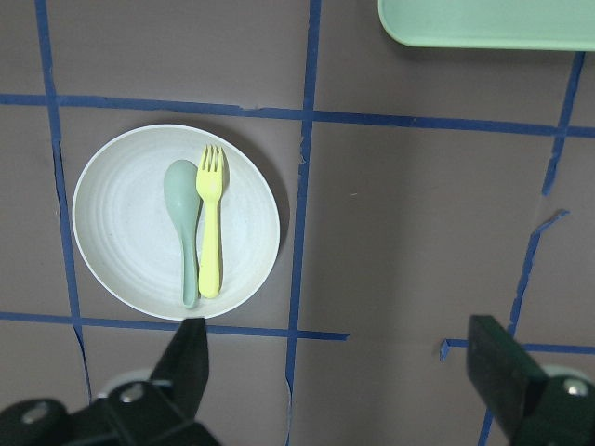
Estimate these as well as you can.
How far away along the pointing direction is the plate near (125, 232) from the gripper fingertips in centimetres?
The fingertips would draw even with the plate near (125, 232) after a forward move of 27.3 centimeters.

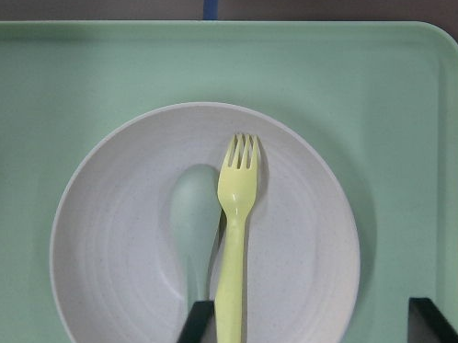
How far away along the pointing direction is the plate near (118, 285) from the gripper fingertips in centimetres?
The fingertips would draw even with the plate after a forward move of 12.8 centimeters.

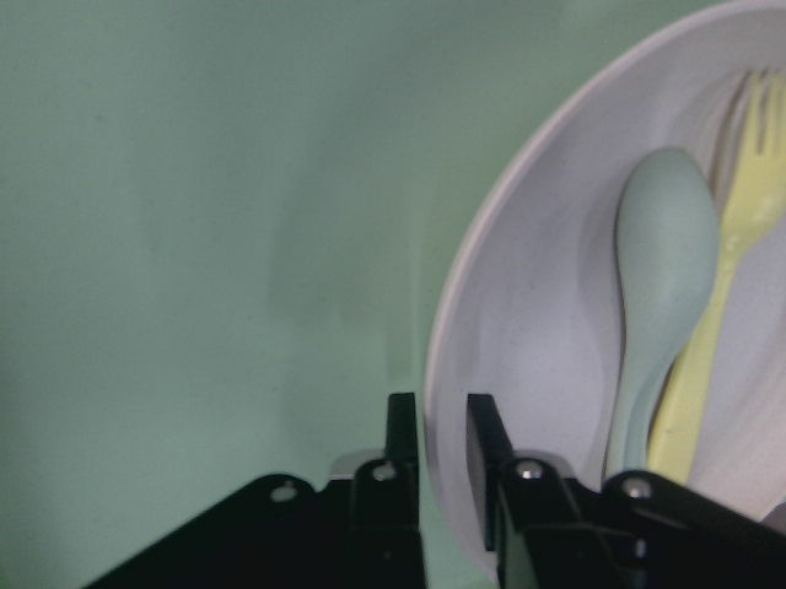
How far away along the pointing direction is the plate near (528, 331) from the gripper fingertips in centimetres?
The fingertips would draw even with the plate after a forward move of 2.7 centimeters.

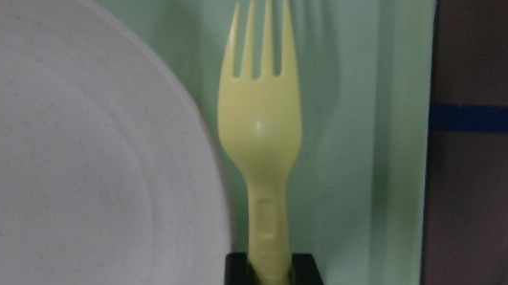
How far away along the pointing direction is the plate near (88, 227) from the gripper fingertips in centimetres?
The fingertips would draw even with the plate near (88, 227) after a forward move of 0.9 centimeters.

